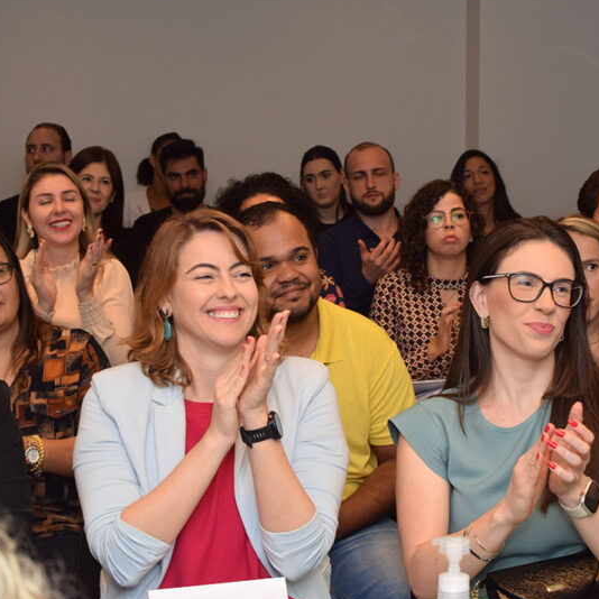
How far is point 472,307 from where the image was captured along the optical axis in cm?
195

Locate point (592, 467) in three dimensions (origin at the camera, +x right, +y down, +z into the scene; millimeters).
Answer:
(574, 328, 1711)

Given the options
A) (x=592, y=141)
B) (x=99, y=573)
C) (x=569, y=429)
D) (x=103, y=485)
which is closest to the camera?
(x=569, y=429)

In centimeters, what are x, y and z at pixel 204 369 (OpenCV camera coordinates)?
(-21, 16, 196)

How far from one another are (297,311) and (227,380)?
77cm

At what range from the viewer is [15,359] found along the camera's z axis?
94.6 inches

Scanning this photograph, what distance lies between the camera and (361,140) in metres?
6.05

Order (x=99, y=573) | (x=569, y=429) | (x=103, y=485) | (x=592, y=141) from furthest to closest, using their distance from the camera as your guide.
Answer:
(x=592, y=141) → (x=99, y=573) → (x=103, y=485) → (x=569, y=429)

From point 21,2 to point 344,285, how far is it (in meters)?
3.14

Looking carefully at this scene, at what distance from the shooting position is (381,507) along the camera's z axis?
7.45 feet

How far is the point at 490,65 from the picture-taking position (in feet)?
19.1

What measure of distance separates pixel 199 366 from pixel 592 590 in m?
0.93

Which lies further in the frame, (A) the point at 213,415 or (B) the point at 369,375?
(B) the point at 369,375

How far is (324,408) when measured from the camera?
1.90m

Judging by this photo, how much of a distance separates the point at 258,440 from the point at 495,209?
3773 mm

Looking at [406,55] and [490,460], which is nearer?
[490,460]

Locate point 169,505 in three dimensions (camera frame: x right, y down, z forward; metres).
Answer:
(-0.24, 0.38, 1.63)

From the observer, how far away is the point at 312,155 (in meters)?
5.09

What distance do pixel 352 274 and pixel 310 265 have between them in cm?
142

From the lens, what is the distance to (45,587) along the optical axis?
421 mm

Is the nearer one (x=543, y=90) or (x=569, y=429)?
(x=569, y=429)

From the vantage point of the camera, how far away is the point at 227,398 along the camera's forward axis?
165 cm

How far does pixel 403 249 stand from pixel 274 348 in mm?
2010
